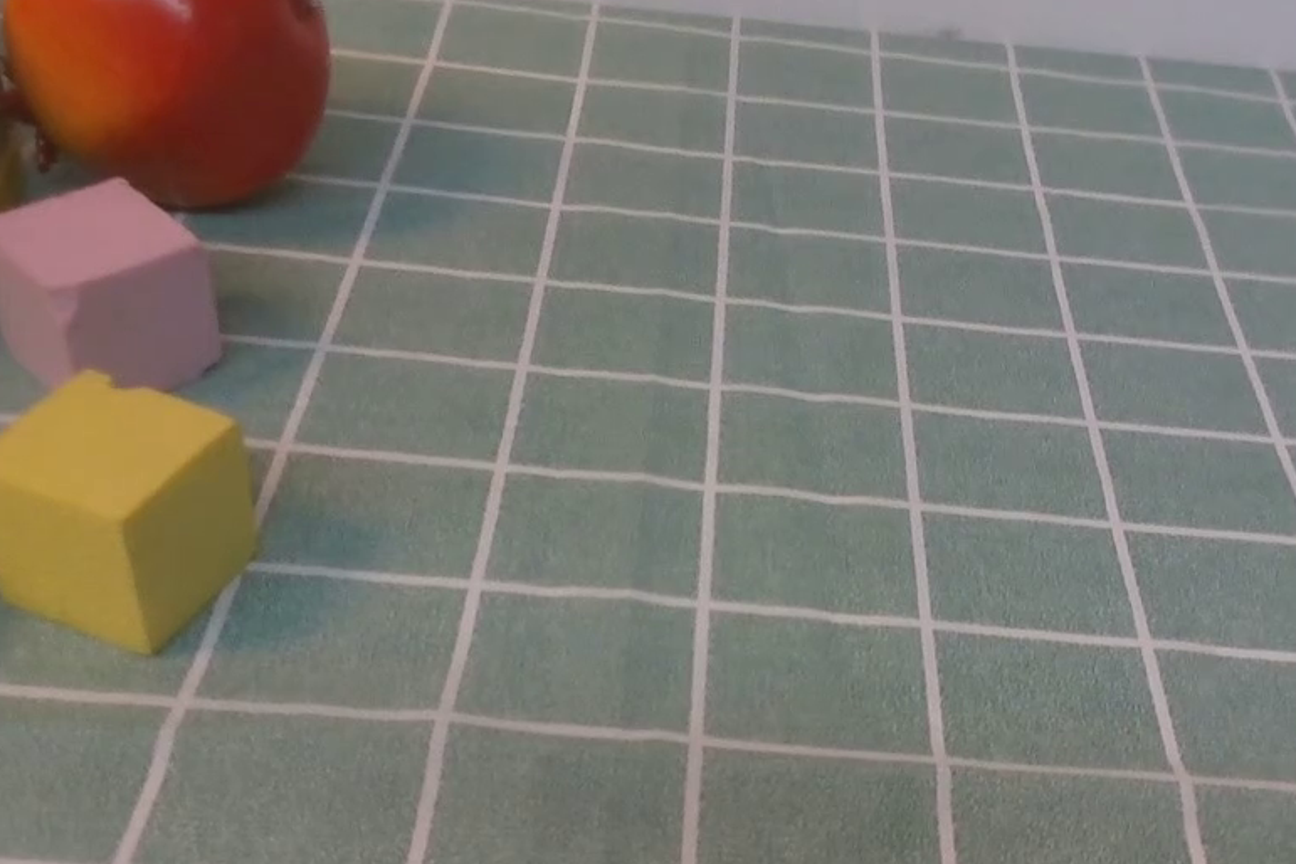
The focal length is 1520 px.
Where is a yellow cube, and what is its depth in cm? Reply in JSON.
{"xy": [113, 478], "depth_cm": 28.0}
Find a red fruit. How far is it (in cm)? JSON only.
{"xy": [172, 74], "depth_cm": 36.7}
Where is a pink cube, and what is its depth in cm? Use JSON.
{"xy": [98, 273], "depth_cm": 32.6}
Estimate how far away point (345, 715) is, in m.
0.291
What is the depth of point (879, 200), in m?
0.455
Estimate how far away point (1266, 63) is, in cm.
55.1
